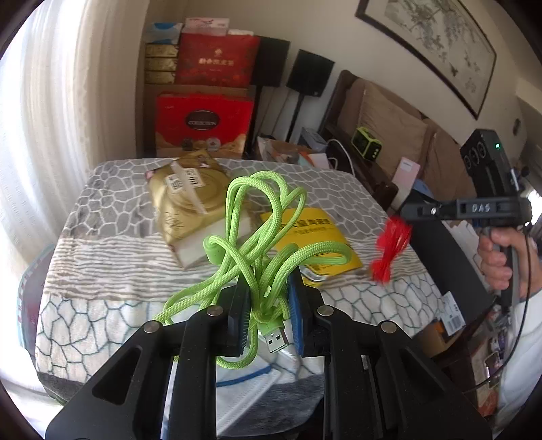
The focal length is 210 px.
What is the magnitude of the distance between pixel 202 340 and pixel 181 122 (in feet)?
2.258

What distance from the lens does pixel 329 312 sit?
7.5cm

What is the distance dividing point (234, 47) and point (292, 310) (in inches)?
30.31

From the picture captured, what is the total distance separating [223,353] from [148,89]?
800 millimetres

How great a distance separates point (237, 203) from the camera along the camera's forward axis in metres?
0.130

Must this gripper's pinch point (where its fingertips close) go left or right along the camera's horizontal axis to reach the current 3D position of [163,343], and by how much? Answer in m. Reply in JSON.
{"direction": "left", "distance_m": 0.040}

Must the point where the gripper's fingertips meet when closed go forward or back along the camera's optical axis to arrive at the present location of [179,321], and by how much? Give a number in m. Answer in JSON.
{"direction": "forward", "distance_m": 0.038}

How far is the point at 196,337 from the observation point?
0.061 m

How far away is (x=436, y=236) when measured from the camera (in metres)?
0.334

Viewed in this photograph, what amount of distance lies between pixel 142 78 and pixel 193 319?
2.474 ft

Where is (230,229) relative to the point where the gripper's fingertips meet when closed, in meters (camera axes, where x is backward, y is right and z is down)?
(0.002, -0.024, -0.028)

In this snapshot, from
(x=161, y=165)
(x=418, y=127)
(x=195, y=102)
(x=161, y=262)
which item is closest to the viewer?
(x=161, y=262)

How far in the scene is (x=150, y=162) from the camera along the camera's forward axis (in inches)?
13.35

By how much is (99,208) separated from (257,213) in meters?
0.247

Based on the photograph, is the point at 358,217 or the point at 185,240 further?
the point at 358,217

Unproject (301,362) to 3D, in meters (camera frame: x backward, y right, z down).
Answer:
(-0.162, 0.030, 0.137)

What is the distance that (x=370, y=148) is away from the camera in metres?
0.672

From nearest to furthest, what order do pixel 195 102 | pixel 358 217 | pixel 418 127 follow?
pixel 358 217 < pixel 195 102 < pixel 418 127

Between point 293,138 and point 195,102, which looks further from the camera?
point 293,138

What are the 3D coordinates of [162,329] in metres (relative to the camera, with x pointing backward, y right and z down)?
(-0.065, -0.041, 0.044)

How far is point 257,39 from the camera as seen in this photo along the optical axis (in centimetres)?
53.0

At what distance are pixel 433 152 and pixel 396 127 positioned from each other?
471 mm

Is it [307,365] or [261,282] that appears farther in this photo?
[307,365]

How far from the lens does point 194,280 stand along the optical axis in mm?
206

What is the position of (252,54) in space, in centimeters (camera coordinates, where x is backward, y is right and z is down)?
(-56.5, -5.7, -57.0)

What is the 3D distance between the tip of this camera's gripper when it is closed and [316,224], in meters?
0.194

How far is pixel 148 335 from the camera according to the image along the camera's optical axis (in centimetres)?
5.9
